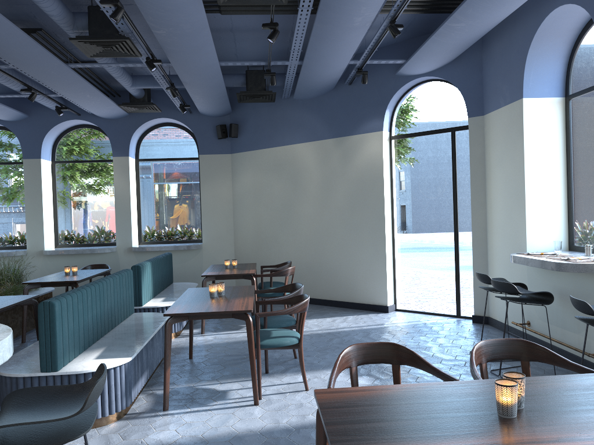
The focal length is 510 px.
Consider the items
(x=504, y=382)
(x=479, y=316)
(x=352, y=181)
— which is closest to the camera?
(x=504, y=382)

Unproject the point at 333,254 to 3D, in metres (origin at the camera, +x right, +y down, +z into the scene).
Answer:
(0.59, 0.51, 8.20)

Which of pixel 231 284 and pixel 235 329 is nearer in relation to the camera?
pixel 235 329

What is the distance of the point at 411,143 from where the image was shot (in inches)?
294

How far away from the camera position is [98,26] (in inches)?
216

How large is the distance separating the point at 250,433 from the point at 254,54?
570cm

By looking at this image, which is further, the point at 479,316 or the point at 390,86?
the point at 390,86

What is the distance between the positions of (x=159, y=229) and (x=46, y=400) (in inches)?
332

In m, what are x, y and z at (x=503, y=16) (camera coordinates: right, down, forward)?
(2.07, -2.07, 5.16)

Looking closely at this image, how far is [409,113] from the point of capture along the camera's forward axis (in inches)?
294

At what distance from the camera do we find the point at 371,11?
4906 mm

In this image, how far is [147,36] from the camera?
22.1 ft

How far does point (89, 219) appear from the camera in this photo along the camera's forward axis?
1003 cm

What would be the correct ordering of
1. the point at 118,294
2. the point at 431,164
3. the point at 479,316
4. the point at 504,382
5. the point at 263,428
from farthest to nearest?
the point at 431,164
the point at 479,316
the point at 118,294
the point at 263,428
the point at 504,382

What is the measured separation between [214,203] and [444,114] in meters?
4.58

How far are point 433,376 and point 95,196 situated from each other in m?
7.71

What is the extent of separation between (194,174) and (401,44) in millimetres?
4808

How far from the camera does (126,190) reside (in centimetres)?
959

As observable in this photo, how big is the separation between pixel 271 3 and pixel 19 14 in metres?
3.29

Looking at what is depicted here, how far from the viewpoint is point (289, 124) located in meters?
8.73

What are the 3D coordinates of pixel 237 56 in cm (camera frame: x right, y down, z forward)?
(-89, -249, 772)

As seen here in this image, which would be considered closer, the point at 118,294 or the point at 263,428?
the point at 263,428

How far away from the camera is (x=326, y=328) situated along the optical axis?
6.71 meters
